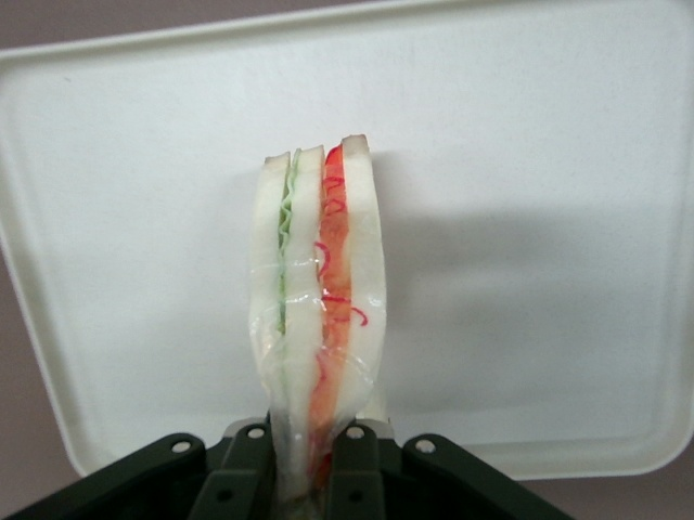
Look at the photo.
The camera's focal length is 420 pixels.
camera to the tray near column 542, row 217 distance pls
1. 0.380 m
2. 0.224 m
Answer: 2
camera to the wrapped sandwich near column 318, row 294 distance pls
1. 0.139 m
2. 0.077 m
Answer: 1
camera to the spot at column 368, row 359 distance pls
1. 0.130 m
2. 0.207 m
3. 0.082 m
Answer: 1
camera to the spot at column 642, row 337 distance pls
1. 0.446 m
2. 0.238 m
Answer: 2
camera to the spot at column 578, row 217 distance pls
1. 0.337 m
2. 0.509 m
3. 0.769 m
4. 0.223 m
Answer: 4
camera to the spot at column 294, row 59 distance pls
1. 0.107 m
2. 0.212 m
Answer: 2
